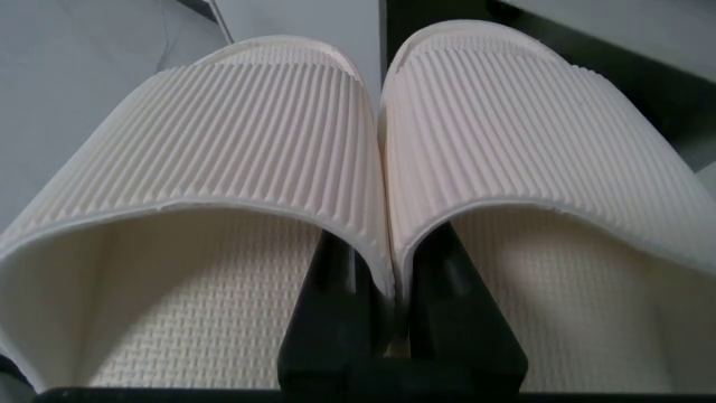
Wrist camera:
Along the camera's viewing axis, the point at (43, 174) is 116.8 centimetres out.
